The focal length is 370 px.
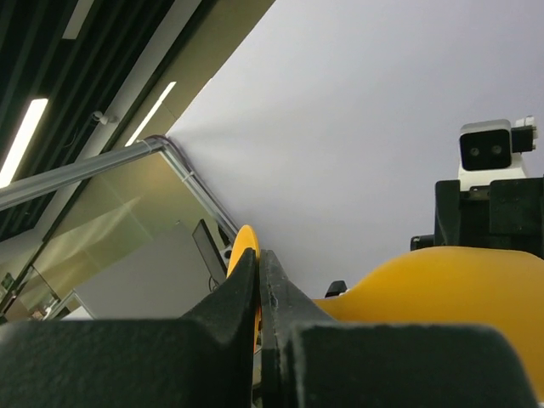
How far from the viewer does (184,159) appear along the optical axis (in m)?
0.971

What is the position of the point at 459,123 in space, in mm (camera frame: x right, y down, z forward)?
(340, -146, 675)

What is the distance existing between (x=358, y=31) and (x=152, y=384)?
0.764 m

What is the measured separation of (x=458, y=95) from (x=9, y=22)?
201.6cm

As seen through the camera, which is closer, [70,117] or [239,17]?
[239,17]

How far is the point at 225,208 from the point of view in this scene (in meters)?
0.980

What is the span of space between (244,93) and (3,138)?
7.636 ft

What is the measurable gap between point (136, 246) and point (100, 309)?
1.306 m

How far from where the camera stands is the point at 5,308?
4.310 metres

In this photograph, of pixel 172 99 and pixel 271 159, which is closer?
pixel 271 159

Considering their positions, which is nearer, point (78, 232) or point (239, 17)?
point (239, 17)

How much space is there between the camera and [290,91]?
0.790 metres

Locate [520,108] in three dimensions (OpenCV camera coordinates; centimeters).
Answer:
(42.0, -16.1, 62.8)

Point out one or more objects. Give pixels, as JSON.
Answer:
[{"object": "bowl", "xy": [476, 306]}]

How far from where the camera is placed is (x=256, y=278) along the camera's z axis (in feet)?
0.361

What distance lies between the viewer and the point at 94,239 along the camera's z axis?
12.197ft

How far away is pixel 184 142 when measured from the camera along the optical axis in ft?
3.158

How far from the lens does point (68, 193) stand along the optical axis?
3568 mm
